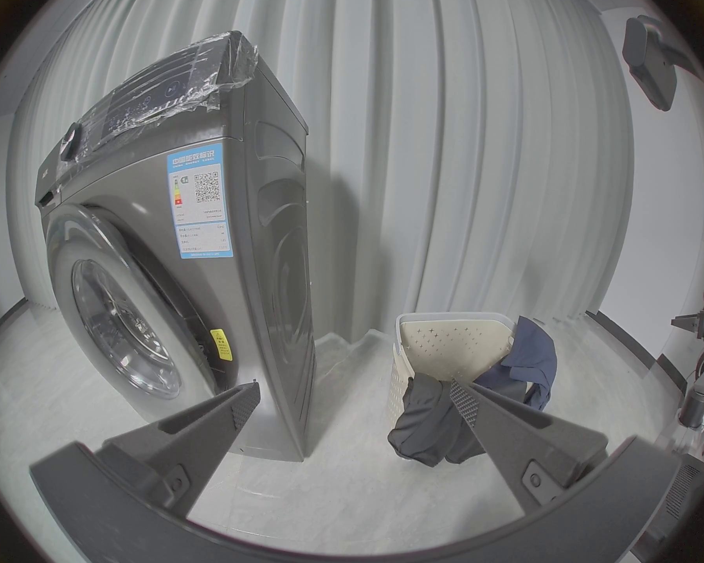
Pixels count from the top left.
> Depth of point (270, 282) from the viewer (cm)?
27.2 cm
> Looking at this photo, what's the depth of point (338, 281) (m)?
0.828 m
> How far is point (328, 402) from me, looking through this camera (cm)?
65.3 cm
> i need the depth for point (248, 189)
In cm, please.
19.0 cm
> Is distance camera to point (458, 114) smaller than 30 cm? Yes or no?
No
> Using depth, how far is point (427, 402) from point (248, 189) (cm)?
42.0 cm
